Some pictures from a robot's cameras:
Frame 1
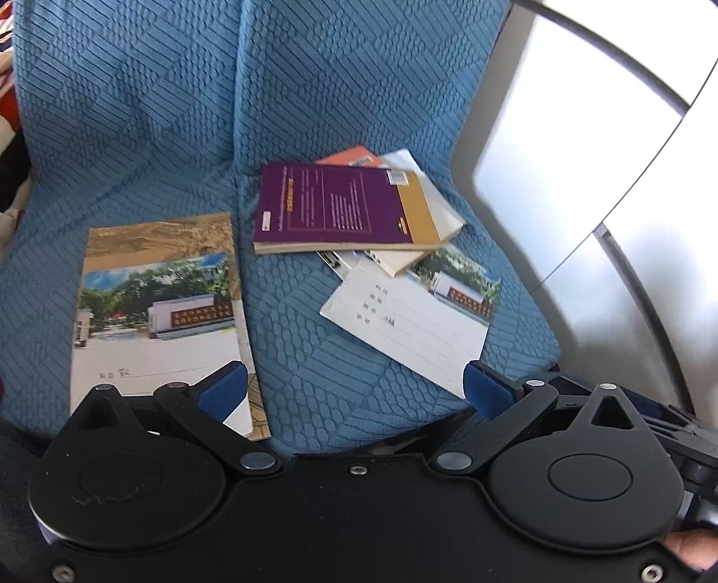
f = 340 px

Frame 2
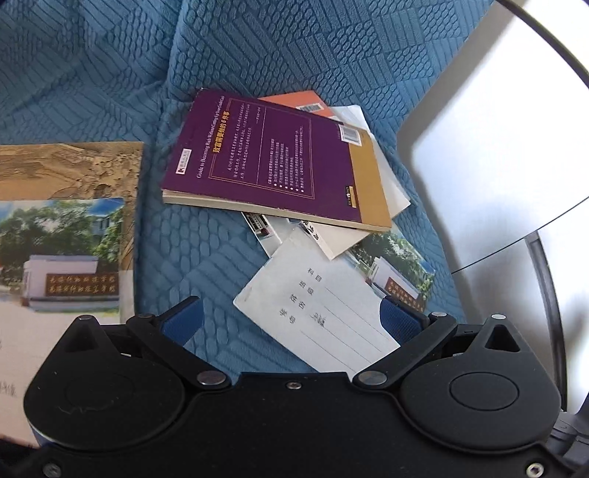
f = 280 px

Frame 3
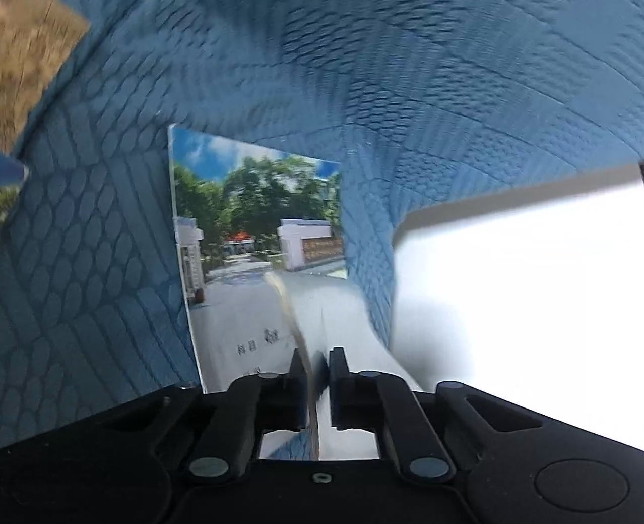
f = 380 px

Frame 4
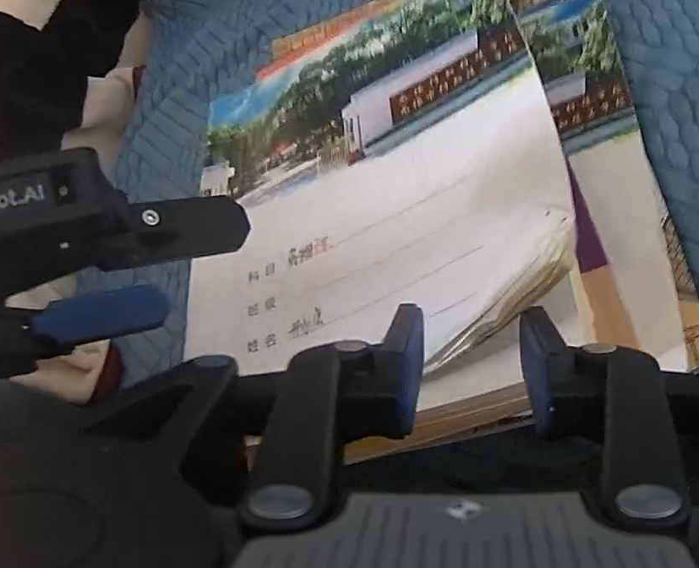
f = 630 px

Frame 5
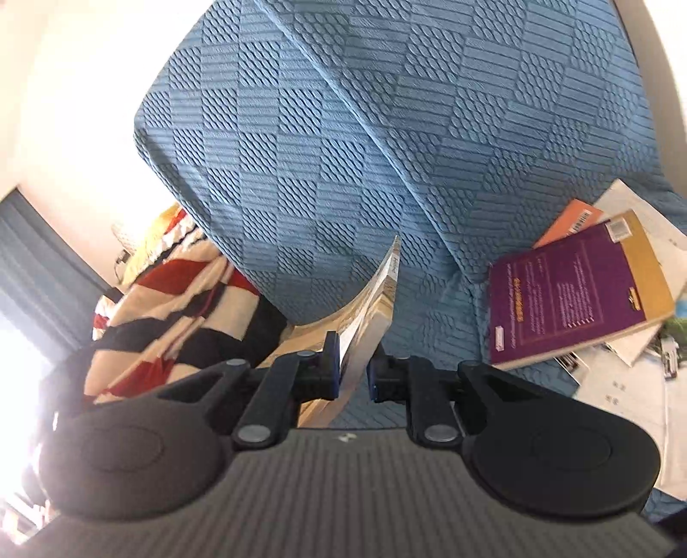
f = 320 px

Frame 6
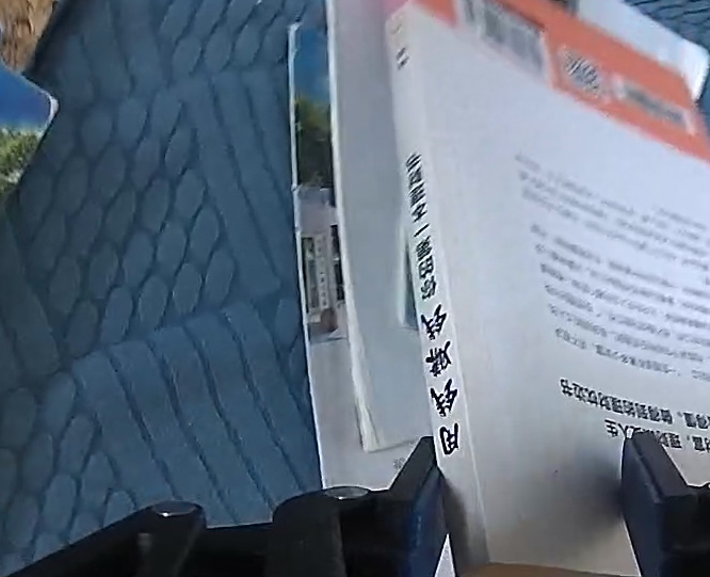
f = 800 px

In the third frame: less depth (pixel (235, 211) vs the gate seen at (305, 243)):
pixel (235, 211)
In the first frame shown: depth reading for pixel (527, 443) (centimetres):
6.1
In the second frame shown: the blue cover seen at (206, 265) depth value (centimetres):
21.5
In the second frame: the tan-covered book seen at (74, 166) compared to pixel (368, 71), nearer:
tan-covered book seen at (74, 166)
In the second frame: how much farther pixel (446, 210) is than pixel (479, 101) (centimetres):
9.9
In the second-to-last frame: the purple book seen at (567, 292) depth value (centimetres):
28.8
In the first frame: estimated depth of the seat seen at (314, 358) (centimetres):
31.9
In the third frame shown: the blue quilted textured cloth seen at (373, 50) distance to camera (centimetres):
25.4
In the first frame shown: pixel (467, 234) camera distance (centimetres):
48.7
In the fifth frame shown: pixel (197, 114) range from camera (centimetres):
37.8
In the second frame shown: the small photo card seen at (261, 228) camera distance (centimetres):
25.0
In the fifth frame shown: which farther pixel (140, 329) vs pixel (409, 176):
pixel (140, 329)
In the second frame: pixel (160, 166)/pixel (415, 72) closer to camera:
pixel (160, 166)
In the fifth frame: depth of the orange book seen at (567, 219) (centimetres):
32.2
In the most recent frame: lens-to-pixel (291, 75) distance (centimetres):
23.4
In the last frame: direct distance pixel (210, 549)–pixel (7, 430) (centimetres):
10.5
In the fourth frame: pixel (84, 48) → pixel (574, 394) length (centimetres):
50.2
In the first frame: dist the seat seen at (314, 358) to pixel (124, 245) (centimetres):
26.1
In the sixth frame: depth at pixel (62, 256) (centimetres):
18.8
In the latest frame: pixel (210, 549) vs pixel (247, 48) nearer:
pixel (210, 549)
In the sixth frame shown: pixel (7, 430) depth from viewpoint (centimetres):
17.6
